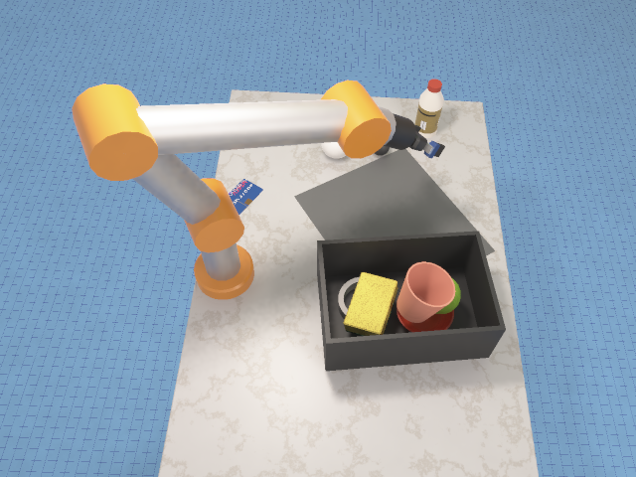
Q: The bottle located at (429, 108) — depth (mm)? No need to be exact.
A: About 1299 millimetres
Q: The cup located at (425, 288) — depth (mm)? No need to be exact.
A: About 1043 millimetres
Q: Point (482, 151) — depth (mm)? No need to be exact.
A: About 1354 millimetres
